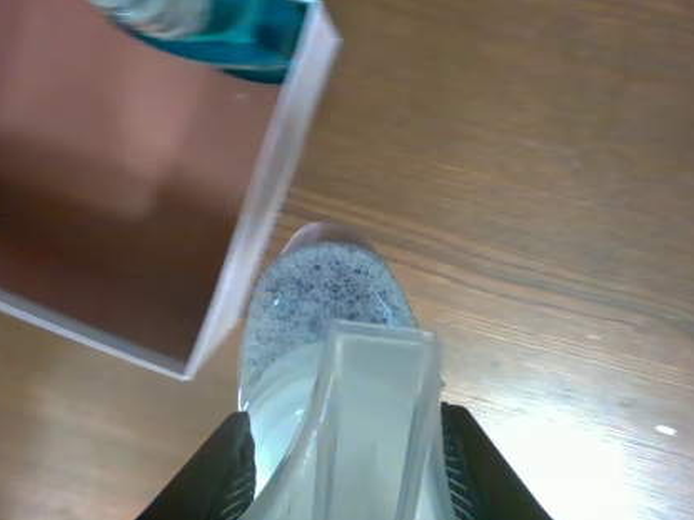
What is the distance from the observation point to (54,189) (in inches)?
13.66

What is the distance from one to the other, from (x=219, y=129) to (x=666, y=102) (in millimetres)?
261

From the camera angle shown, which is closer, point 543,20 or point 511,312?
point 543,20

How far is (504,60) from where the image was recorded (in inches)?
12.25

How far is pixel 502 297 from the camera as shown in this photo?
1.128 ft

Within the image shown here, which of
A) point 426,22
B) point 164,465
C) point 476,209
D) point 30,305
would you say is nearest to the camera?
point 30,305

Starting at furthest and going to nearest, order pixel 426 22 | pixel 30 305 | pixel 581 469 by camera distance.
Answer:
1. pixel 581 469
2. pixel 426 22
3. pixel 30 305

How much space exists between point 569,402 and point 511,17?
24.1 centimetres

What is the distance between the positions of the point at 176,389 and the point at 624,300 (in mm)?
300

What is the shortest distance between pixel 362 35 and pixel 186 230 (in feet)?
0.54

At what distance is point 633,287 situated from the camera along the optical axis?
336mm

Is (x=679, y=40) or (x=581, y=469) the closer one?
(x=679, y=40)

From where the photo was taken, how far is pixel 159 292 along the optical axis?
35.1cm

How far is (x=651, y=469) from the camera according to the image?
0.36 m

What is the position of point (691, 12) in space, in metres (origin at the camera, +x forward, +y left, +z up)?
(0.298, -0.189, 0.136)

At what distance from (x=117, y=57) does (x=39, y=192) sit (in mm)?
105

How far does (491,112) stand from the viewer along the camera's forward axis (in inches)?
12.53

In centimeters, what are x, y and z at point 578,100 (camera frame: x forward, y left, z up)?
(31.3, -13.3, 9.2)

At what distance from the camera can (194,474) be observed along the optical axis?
7.1 cm

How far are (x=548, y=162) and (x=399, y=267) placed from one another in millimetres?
108

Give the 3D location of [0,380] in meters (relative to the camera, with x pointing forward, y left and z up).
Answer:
(0.386, 0.254, -0.089)

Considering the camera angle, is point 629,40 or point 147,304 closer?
point 629,40

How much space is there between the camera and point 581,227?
330 millimetres
